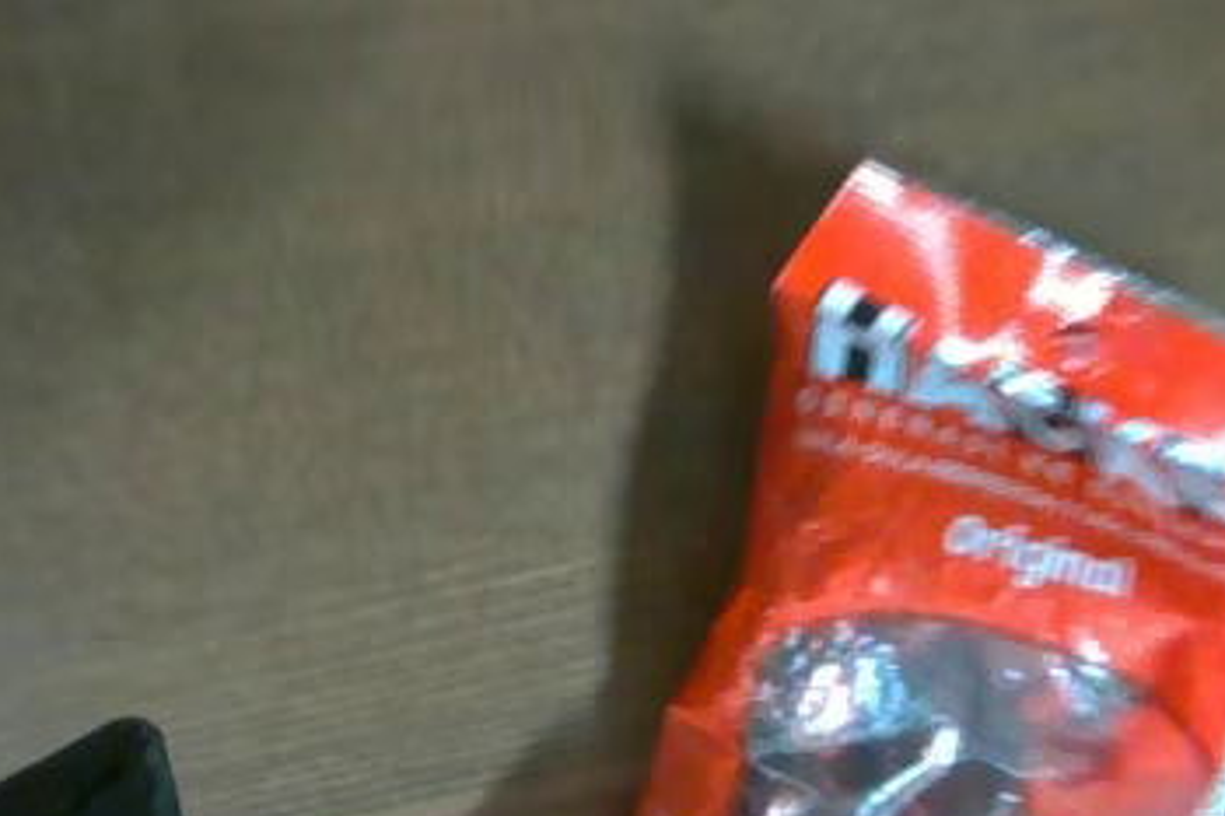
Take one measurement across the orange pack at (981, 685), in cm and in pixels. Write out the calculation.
Physical span: about 8.8 cm
Endpoints: (742, 580), (1210, 785)
Span in pixels = sqrt((1210 - 742)^2 + (785 - 580)^2) = 511 px
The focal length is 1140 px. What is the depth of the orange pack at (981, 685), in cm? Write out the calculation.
Depth = focal length * physical span / span in pixels = 1140 * 8.8 / 511 = 19.6 cm
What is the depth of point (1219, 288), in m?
0.246
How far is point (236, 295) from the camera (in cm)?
20.7
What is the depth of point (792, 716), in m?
0.196
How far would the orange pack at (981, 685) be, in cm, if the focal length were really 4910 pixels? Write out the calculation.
Depth = focal length * physical span / span in pixels = 4910 * 8.8 / 511 = 84.6 cm
